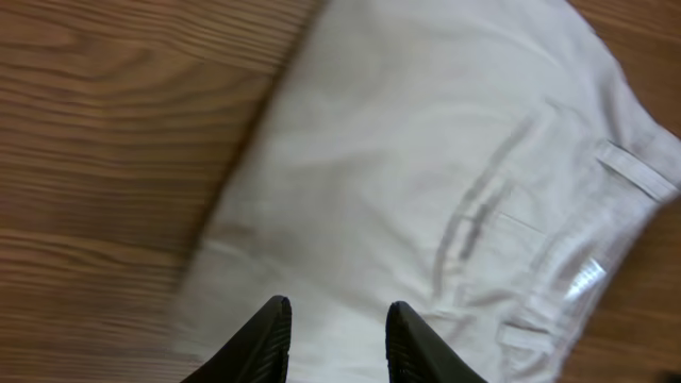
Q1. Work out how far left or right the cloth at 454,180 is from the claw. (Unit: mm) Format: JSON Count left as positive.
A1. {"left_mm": -83}

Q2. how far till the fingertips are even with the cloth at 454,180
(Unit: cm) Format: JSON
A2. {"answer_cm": 15.9}

